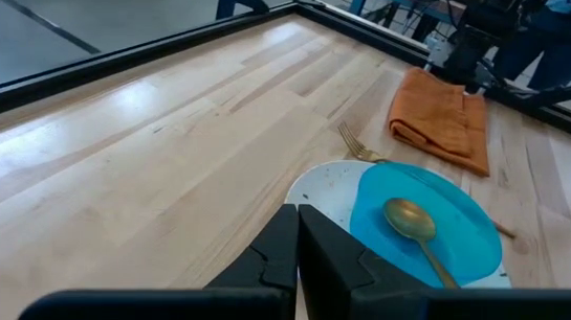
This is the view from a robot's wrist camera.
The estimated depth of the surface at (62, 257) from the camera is 20.8 centimetres.
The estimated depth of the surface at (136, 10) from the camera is 270.7 centimetres.
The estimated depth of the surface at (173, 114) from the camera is 33.8 centimetres.
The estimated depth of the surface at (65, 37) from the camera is 216.4 centimetres.
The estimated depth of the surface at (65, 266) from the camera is 20.5 centimetres.
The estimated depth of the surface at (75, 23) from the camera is 233.5 centimetres.
